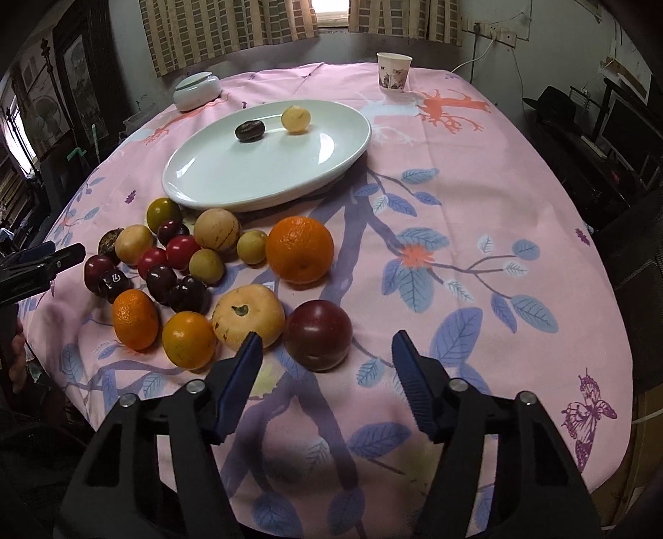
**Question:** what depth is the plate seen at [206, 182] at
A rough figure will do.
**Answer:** 0.26 meters

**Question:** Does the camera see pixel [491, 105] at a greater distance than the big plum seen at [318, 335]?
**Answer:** yes

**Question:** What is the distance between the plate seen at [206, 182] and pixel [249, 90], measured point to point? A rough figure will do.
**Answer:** 0.43 meters

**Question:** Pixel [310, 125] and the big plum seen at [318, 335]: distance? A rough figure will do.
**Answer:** 0.30 meters

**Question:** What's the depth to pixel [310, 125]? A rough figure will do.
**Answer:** 0.31 meters

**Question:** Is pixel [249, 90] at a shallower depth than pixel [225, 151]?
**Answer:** no

